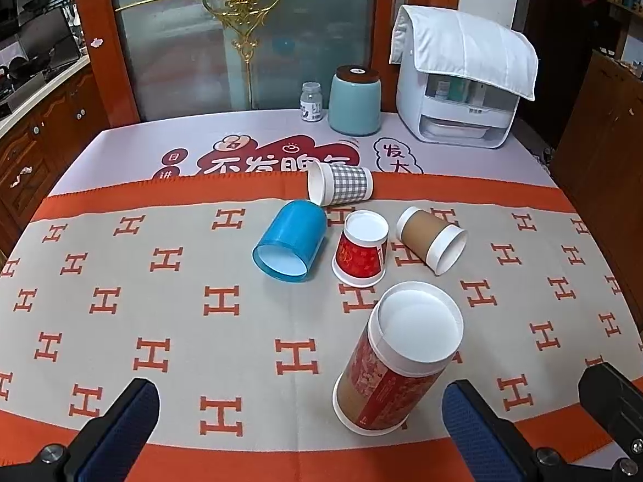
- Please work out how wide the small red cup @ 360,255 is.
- For the small red cup @ 360,255, the width is 0.060m.
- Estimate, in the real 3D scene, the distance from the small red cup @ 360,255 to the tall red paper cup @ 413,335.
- The small red cup @ 360,255 and the tall red paper cup @ 413,335 are 0.203m apart.
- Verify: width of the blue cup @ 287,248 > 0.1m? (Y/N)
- N
